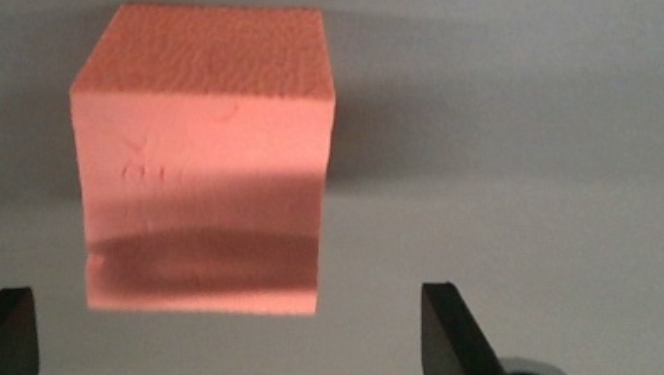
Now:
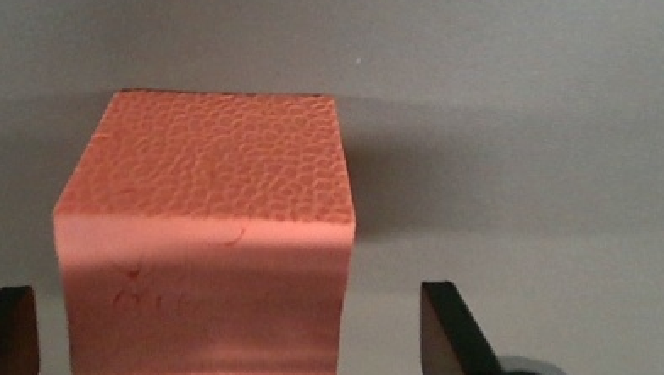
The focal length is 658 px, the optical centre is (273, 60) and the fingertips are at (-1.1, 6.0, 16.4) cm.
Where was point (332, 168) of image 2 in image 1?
[317, 62]
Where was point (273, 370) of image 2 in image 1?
[264, 240]
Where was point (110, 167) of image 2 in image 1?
[119, 58]
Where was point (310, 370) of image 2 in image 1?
[298, 244]
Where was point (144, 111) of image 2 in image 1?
[148, 18]
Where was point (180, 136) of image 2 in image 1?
[180, 37]
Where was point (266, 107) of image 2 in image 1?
[258, 17]
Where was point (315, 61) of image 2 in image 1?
out of view
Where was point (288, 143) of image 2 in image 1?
[278, 43]
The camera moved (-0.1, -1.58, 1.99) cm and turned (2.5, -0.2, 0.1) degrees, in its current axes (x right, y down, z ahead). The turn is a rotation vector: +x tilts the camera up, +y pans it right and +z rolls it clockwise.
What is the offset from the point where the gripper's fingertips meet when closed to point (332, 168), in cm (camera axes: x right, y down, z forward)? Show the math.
Same point in image 1: (317, 62)
Lens distortion: small
Without the rotation = (317, 62) rotated by (-2.5, 0.2, -0.1) degrees = (319, 91)
Disparity in y = 91 − 168 = -77 px
Pixels from centre = 91 − 60 = 31 px
Depth = (focal length × move down − pixels from centre × move ahead) ÷ disparity = (658 × (-1.58) − 31 × 1.99) ÷ (-77) = (-1039.64 − 61.69) ÷ (-77) = -1101.33 ÷ (-77) = 14.3 cm
Right of the camera = (x − centre x) × depth ÷ focal length = (332 − 273) × 14.3 ÷ 658 = 1.3 cm
Down from the camera = (y − centre y) × depth ÷ focal length = (168 − 60) × 14.3 ÷ 658 = 2.3 cm
Offset = (right, down, depth) − fingertips = (1.3, 2.3, 14.3) − (-1.1, 6.0, 16.4) = (2.4, -3.7, -2.1) cm
Between the fingers? no
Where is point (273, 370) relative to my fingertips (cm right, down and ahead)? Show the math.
Same point in image 1: (264, 240)
Lens distortion: small
Without the rotation = (264, 240) rotated by (-2.5, 0.2, -0.1) degrees = (267, 271)
Disparity in y = 271 − 370 = -99 px
Pixels from centre = 271 − 60 = 211 px
Depth = (focal length × move down − pixels from centre × move ahead) ÷ disparity = (658 × (-1.58) − 211 × 1.99) ÷ (-99) = (-1039.64 − 419.89) ÷ (-99) = -1459.53 ÷ (-99) = 14.7 cm
Right of the camera = (x − centre x) × depth ÷ focal length = (273 − 273) × 14.7 ÷ 658 = 0.0 cm
Down from the camera = (y − centre y) × depth ÷ focal length = (370 − 60) × 14.7 ÷ 658 = 6.9 cm
Offset = (right, down, depth) − fingertips = (0.0, 6.9, 14.7) − (-1.1, 6.0, 16.4) = (1.1, 0.9, -1.7) cm
Between the fingers? yes
